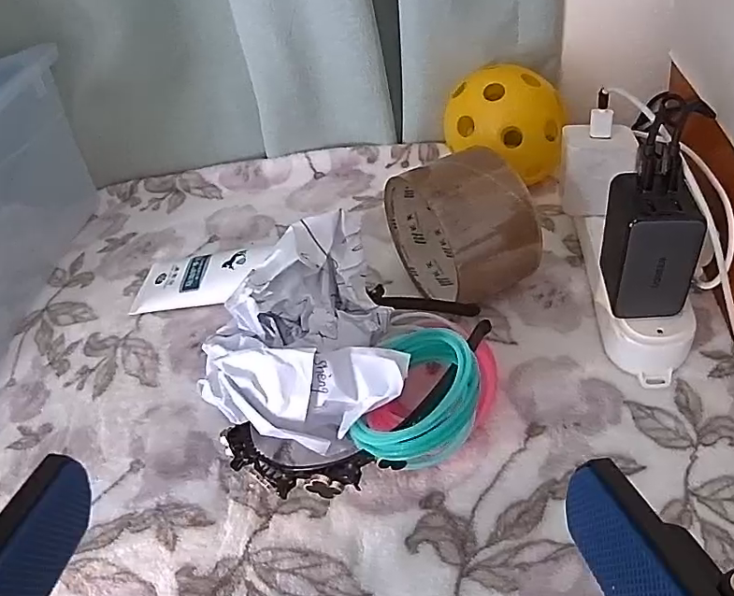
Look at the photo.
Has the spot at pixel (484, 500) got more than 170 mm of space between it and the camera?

Yep.

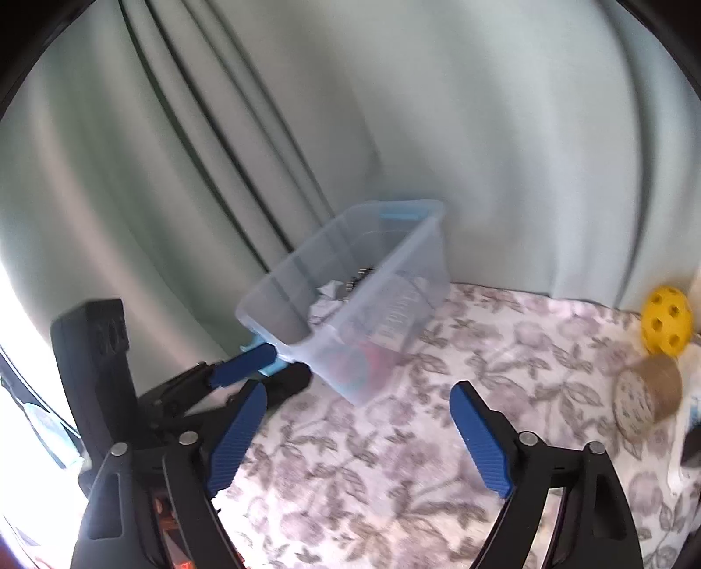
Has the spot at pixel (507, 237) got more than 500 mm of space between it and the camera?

Nope.

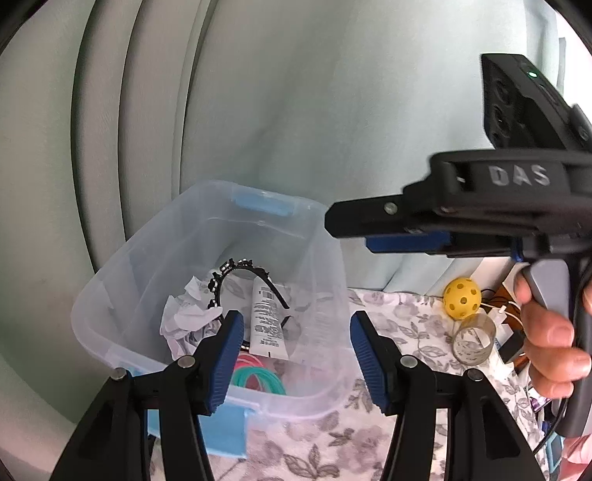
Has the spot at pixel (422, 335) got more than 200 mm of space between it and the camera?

Yep.

